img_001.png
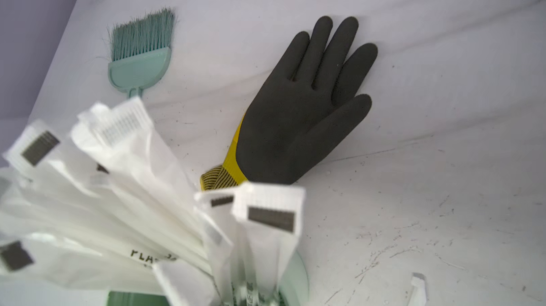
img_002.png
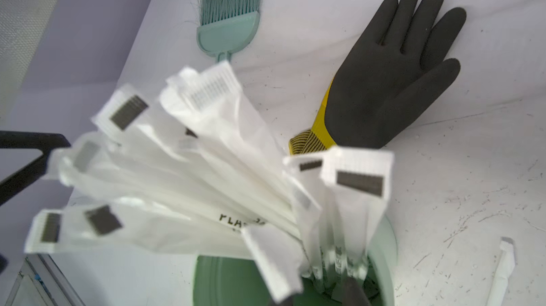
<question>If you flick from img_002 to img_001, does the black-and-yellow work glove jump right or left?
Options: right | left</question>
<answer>left</answer>
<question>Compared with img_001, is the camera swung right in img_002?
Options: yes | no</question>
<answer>no</answer>
